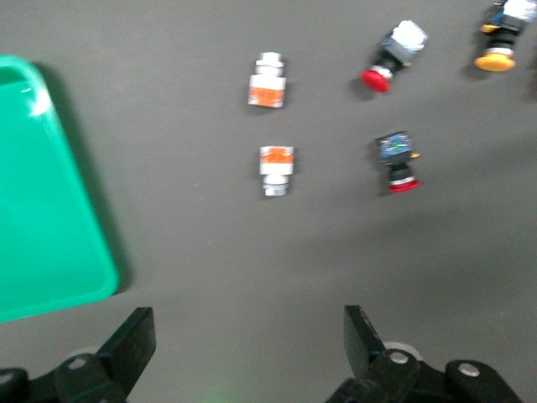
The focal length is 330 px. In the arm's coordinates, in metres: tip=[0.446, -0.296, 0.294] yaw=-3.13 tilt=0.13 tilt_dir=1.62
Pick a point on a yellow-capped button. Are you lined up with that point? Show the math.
Yellow-capped button: pixel (491, 62)
Spot straight below the gripper: (262, 201)
Gap right in the picture ~ 0.285 m
Gap up in the picture ~ 0.176 m
Picture right, in the arm's axes = (cos(yaw), sin(yaw)) = (cos(-3.13), sin(-3.13)) = (-1.000, -0.012)
Picture up, in the arm's axes = (-sin(yaw), cos(yaw)) = (0.012, -1.000)
Move = gap right * picture right + gap up * picture up = 0.285 * (-1.000, -0.012) + 0.176 * (0.012, -1.000) = (-0.283, -0.179) m
New position = tip + move = (0.446, -0.296) + (-0.283, -0.179) = (0.163, -0.475) m
Distance to move = sqrt((-0.283)**2 + (-0.179)**2) = 0.335 m
Lined up (within 0.02 m)? 0.335 >= 0.02, so no
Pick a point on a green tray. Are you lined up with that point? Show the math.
Green tray: pixel (56, 264)
Spot straight below the gripper: (262, 201)
Gap right in the picture ~ -0.307 m
Gap up in the picture ~ -0.087 m
Picture right, in the arm's axes = (cos(yaw), sin(yaw)) = (cos(-3.13), sin(-3.13)) = (-1.000, -0.012)
Picture up, in the arm's axes = (-sin(yaw), cos(yaw)) = (0.012, -1.000)
Move = gap right * picture right + gap up * picture up = -0.307 * (-1.000, -0.012) + (-0.087) * (0.012, -1.000) = (0.306, 0.091) m
New position = tip + move = (0.446, -0.296) + (0.306, 0.091) = (0.752, -0.205) m
Distance to move = sqrt(0.306**2 + 0.091**2) = 0.319 m
Lined up (within 0.02 m)? 0.319 >= 0.02, so no
